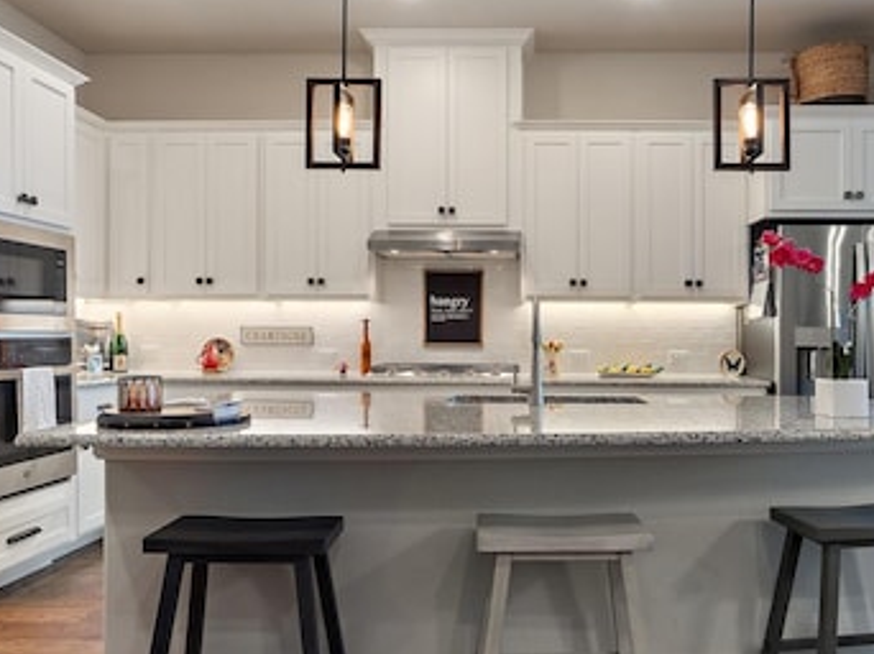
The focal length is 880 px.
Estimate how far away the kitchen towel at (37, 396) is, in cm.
382.0
